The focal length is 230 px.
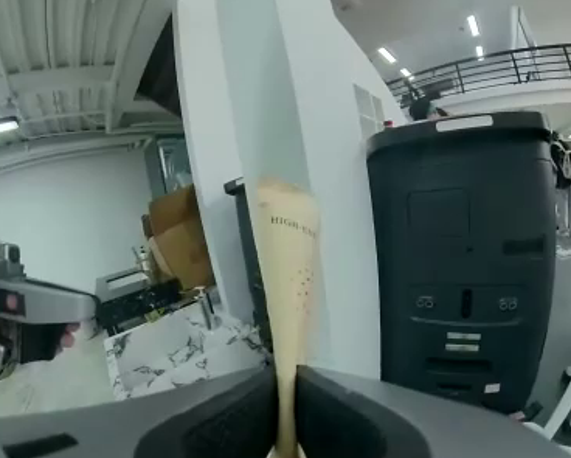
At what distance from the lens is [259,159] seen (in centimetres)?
51.3

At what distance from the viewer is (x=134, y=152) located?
3.342 meters

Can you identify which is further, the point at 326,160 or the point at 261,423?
the point at 326,160

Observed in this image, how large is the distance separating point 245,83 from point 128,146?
380.8cm

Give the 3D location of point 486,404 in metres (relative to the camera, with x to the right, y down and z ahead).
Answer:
(0.651, 0.544, 0.484)

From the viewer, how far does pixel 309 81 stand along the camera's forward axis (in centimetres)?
43.8

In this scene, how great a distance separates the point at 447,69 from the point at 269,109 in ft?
19.784

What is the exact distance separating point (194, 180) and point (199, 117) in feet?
1.224

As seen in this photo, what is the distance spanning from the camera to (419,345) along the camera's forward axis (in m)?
0.604

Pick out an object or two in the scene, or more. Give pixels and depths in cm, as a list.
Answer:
- packet (292,275): 12.0 cm

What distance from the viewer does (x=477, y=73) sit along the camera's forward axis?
11.872 ft

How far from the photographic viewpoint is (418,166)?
1.793 feet

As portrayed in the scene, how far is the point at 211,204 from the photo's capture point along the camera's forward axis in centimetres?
130.8

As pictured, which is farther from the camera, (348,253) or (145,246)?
(145,246)

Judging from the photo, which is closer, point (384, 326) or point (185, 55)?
point (384, 326)

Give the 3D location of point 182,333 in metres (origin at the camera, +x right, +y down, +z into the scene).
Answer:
(-0.461, 0.453, 0.925)

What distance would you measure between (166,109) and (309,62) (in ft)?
9.274

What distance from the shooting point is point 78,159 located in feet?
9.080
